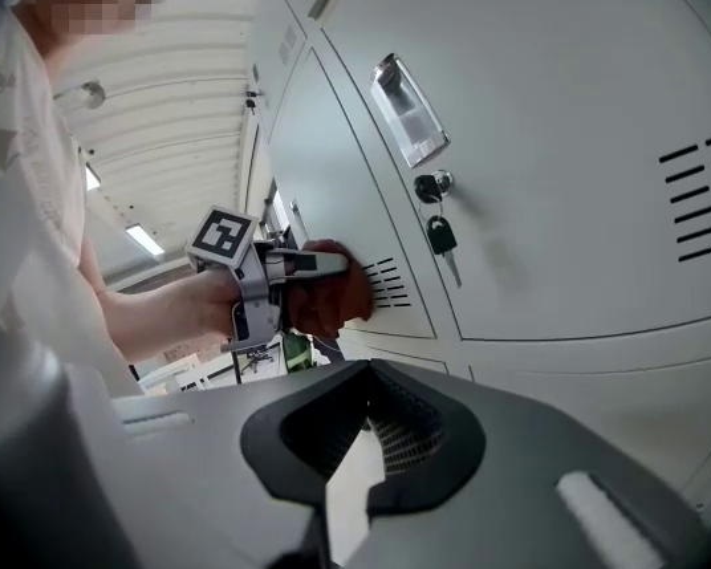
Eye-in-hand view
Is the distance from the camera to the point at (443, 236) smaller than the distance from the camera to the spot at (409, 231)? Yes.
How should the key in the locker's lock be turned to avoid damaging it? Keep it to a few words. Grip its head and turn gently.
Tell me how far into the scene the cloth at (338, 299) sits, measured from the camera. 26.1 centimetres.
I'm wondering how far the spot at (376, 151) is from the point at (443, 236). 11.5 centimetres.
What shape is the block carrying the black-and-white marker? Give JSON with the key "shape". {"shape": "cube-like"}
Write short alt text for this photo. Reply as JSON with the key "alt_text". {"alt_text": "A gripper camera view of pale metal lockers with keys hanging from a lock, while a person's arm holds a reddish-brown item against a locker door using another gripper."}
